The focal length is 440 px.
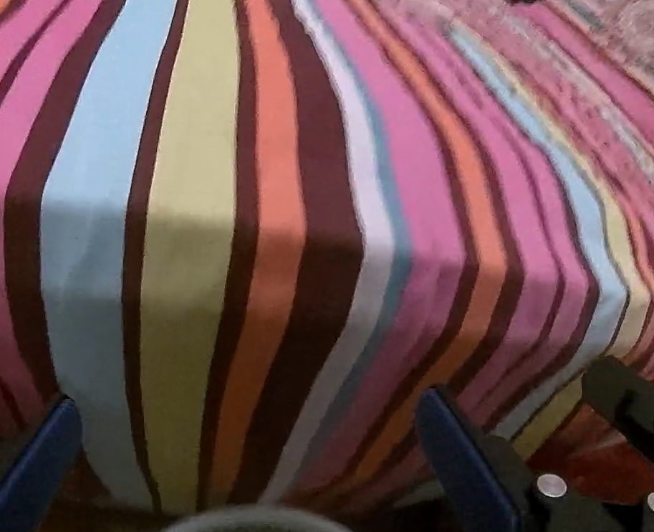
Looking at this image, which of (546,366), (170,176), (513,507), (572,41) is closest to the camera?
(513,507)

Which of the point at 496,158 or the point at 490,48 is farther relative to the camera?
the point at 490,48

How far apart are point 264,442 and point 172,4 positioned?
26.0cm

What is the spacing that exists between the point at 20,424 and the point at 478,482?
0.741 ft

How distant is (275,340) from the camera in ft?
0.56

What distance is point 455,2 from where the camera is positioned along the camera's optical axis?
54.5cm

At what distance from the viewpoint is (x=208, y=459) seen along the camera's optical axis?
232 mm

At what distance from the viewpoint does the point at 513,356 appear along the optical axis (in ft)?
0.69

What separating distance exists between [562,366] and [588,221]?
0.284 ft

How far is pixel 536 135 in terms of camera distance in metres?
0.28

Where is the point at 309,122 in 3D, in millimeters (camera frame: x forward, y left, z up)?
(184, 6, 62)

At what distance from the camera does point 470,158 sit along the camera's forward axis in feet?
0.70

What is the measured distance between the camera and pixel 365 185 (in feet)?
0.57

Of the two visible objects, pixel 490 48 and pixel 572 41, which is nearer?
pixel 490 48

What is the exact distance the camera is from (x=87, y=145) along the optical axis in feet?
0.45

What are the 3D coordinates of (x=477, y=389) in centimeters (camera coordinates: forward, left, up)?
(22.5, -8.4, -6.5)

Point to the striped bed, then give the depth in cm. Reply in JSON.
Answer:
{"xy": [211, 173], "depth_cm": 15.2}

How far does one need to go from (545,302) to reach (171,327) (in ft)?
0.56
